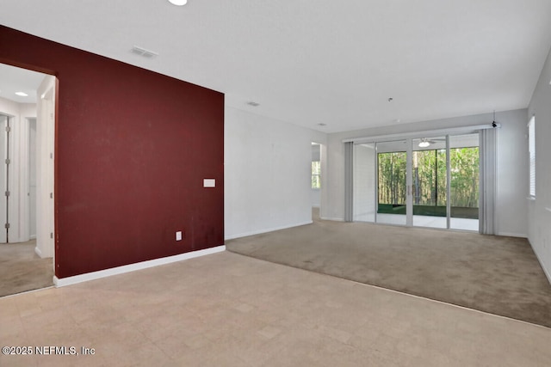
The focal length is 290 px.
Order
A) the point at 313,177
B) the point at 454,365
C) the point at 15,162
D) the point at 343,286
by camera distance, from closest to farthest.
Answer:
1. the point at 454,365
2. the point at 343,286
3. the point at 15,162
4. the point at 313,177

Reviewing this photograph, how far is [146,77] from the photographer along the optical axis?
3.93m

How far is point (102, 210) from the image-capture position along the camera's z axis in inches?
137

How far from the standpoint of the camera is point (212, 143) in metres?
4.76

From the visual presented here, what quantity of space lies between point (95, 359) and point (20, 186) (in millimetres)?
5339

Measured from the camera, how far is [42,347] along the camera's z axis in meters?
1.99

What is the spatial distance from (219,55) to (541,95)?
433 centimetres

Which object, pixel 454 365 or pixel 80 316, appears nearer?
pixel 454 365

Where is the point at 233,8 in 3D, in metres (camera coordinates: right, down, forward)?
(-0.37, -1.56, 2.55)

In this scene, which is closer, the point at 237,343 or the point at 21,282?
the point at 237,343

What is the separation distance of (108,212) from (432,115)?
6698mm

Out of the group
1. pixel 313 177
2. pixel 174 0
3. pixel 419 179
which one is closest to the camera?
pixel 174 0

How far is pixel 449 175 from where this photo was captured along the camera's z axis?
6844mm

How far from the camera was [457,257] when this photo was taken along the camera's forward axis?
4.37 metres

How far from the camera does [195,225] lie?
4477 mm

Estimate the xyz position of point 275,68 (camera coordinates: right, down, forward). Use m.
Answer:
(-0.01, -1.57, 3.89)

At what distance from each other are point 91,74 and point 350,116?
16.7 ft

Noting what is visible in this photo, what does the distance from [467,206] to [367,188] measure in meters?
2.41

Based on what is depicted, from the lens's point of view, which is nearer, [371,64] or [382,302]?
[382,302]

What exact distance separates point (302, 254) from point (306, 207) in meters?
3.42

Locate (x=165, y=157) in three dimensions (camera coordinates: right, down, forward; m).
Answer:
(-1.58, -0.37, 4.12)

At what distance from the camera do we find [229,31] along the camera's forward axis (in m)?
2.94

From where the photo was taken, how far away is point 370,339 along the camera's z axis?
81.8 inches
